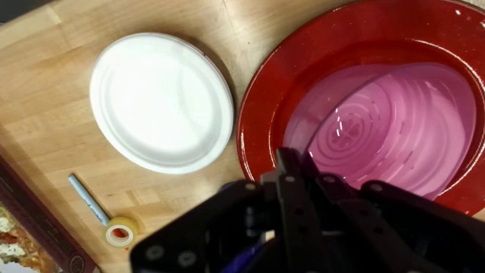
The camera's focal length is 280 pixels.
Q: After a quarter turn to the left, which edge would the red plate at (x=381, y=31) be closer to, the top or bottom?
A: Top
Q: Where would the red plate at (x=381, y=31) land, top or bottom, once the image is given a quarter-turn clockwise?
A: Bottom
